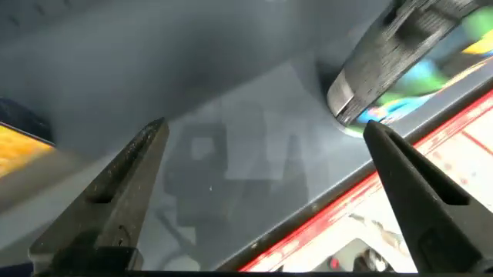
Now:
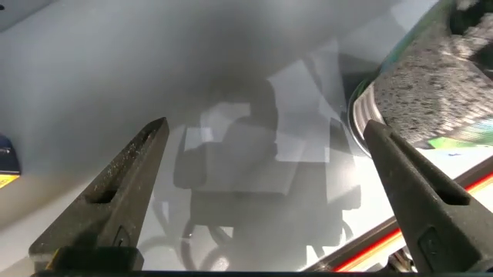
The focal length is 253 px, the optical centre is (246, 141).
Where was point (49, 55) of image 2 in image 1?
[81, 50]
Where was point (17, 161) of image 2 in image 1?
[51, 134]
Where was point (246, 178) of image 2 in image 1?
[253, 146]
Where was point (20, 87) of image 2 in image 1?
[53, 75]
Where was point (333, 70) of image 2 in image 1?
[312, 71]
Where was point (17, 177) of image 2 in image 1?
[50, 149]
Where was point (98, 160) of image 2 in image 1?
[128, 134]
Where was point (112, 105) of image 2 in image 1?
[139, 92]
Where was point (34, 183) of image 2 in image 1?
[67, 154]
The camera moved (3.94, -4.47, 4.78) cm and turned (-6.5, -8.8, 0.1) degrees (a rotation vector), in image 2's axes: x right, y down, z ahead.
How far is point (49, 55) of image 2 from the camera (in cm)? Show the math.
Same point in image 1: (81, 50)
Lens distortion: small
Without the rotation = (81, 50) rotated by (6.5, 8.8, -0.1) degrees = (126, 26)
Parallax in x = 126 - 49 = 77 px
Pixels from centre = 126 - 246 = -120 px
Depth = (focal length * move right - pixels from centre * move ahead) / parallax = (253 * 3.94 - (-120) * 4.78) / 77 = (996.82 - (-573.6)) / 77 = 1570.42 / 77 = 20.4 cm
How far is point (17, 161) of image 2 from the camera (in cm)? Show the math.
Same point in image 1: (51, 134)
Lens distortion: small
Without the rotation = (51, 134) rotated by (6.5, 8.8, -0.1) degrees = (105, 107)
Parallax in x = 105 - 17 = 88 px
Pixels from centre = 105 - 246 = -141 px
Depth = (focal length * move right - pixels from centre * move ahead) / parallax = (253 * 3.94 - (-141) * 4.78) / 88 = (996.82 - (-673.98)) / 88 = 1670.8 / 88 = 19.0 cm
